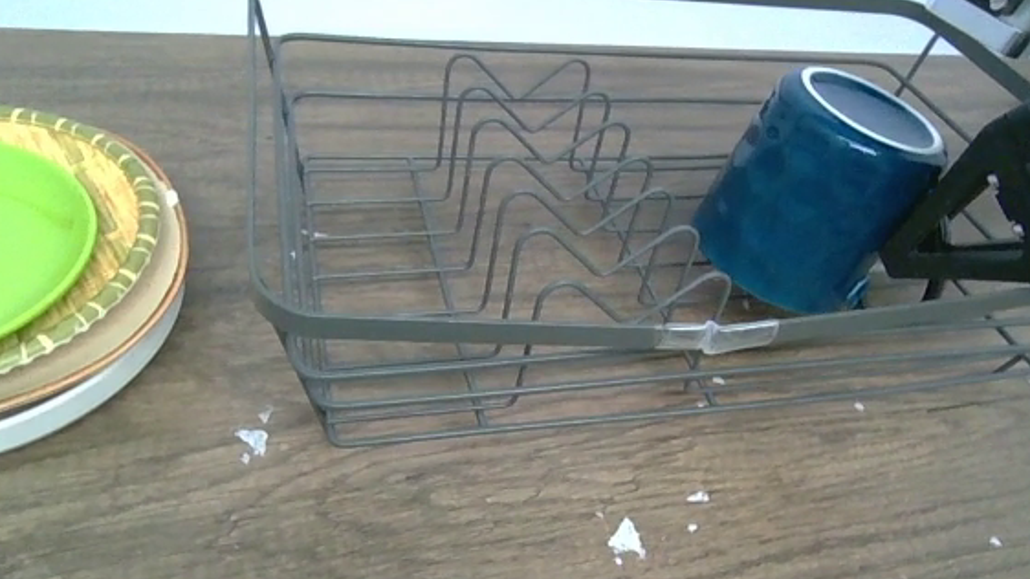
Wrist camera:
[request] The dark blue mug width, in cm?
[reply] ~7.8 cm
[request] Along the viewing direction, how far away is the dark blue mug, in cm?
[reply] ~30.1 cm
[request] Measure the green plate at (6, 224) to the dish rack at (477, 264), straight line. Measure in cm.
[reply] ~22.1 cm
